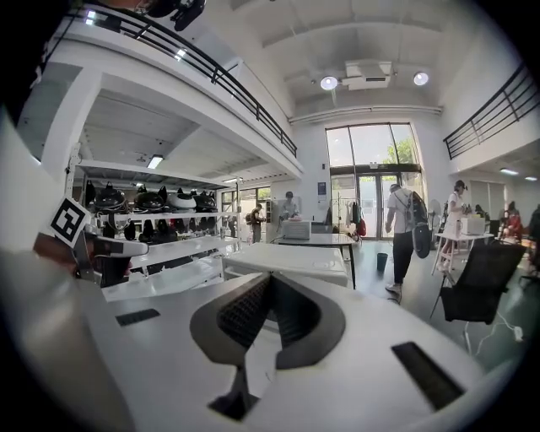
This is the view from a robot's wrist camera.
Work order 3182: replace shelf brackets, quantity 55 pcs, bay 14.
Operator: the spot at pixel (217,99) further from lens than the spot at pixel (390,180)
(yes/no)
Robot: No.
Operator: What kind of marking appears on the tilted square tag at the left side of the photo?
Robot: The tag bears a black-and-white square pattern resembling a fiducial marker.
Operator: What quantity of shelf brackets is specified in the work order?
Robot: The work order specifies 55 pieces.
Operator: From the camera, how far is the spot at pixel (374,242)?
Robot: About 3.74 m.
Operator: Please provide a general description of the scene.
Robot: The photo shows a bright, high-ceilinged indoor space with white walls, upper-level railings and tall glass doors at the back. Several people are standing among tables and shelves, and a dark gripper is visible in the foreground. A black chair stands on the right side.
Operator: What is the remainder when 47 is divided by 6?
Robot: The remainder is 5.
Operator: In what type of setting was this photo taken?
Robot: A spacious indoor workspace or workshop.
